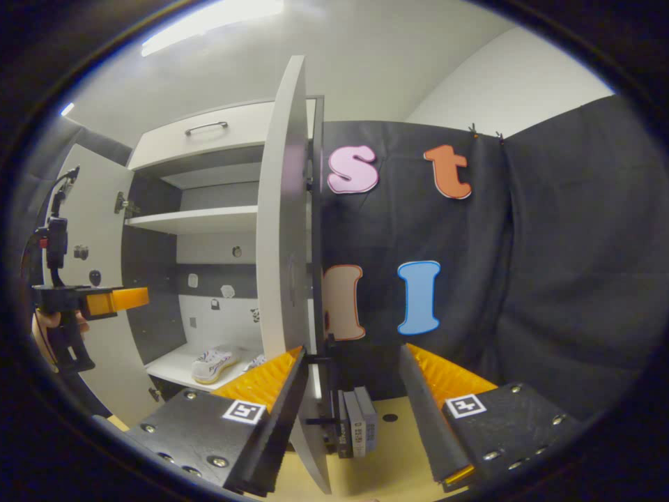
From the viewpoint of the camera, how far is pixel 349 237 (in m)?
0.73

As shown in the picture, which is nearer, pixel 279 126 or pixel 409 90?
pixel 279 126

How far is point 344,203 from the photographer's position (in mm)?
739

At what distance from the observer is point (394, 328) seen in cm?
71.5

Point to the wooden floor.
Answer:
[389,461]

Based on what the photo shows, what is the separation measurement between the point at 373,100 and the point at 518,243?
1.80m

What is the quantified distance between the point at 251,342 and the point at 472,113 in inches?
68.18

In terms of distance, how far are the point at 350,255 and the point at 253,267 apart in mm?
316

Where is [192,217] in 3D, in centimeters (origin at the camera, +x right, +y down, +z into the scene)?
(-31.1, -8.3, 41.2)

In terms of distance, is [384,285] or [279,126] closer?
[279,126]

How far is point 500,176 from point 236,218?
3.217ft

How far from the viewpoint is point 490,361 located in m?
0.68

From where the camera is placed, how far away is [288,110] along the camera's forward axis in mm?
142

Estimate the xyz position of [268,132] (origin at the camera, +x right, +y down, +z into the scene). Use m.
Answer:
(-0.051, -0.101, 0.140)

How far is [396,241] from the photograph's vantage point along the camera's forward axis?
28.57 inches

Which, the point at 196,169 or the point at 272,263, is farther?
the point at 196,169

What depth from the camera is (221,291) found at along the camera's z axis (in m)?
0.65

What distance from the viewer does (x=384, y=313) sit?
71.9cm
